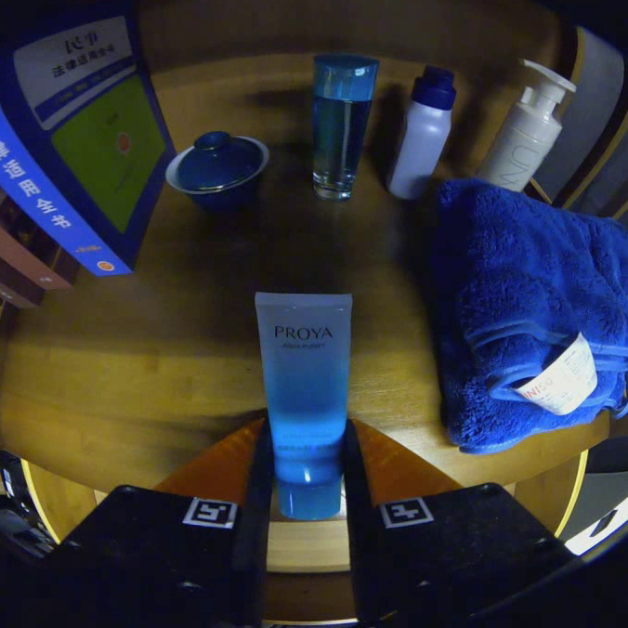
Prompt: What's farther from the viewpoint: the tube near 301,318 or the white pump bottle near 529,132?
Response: The white pump bottle.

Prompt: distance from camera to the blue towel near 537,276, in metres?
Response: Its depth is about 0.116 metres.

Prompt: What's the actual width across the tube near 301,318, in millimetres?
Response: Around 32 millimetres, I'd say.

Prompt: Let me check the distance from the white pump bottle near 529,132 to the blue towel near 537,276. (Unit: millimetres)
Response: Just about 144 millimetres.

